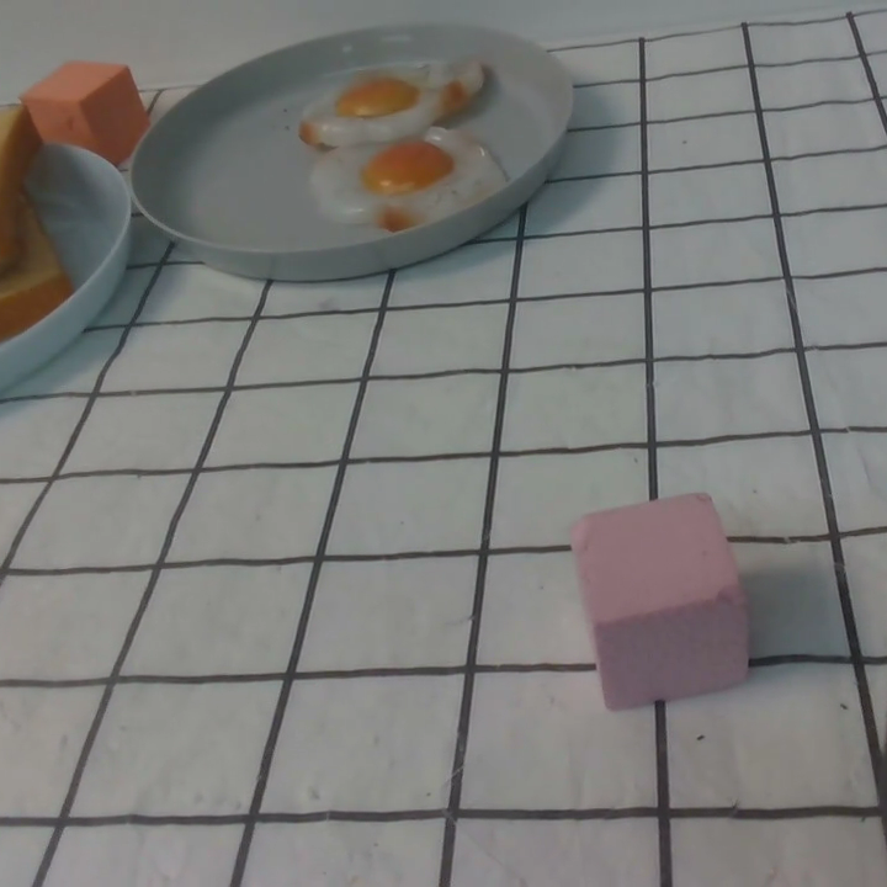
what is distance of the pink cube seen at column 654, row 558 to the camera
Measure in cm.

It's 25.8 cm away.

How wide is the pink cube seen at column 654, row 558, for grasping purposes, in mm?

The pink cube seen at column 654, row 558: about 34 mm.

